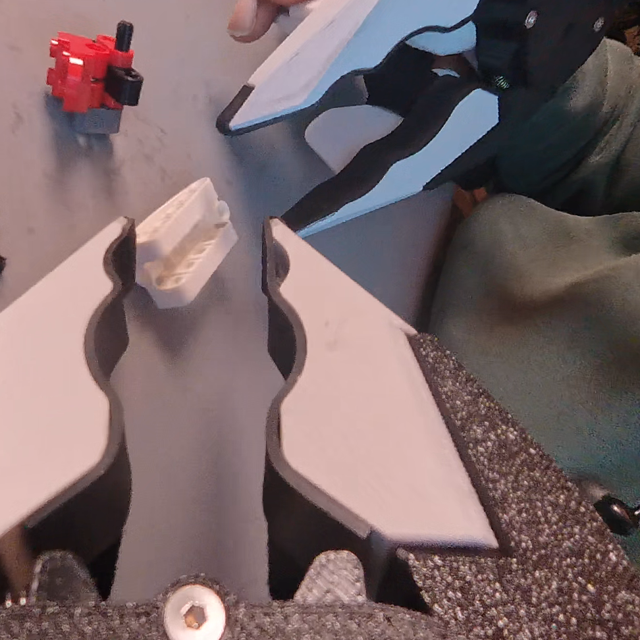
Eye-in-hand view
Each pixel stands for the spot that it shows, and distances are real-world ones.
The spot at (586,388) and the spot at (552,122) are 18.7 centimetres apart.
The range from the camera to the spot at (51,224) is 13.6 centimetres.
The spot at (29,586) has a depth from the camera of 6.2 centimetres.
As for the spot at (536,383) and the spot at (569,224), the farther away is the spot at (569,224).
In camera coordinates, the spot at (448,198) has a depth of 39.3 centimetres.
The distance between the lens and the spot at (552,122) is 36.0 centimetres.
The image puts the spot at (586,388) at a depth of 25.8 centimetres.
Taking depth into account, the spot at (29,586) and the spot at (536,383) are 23.9 centimetres apart.
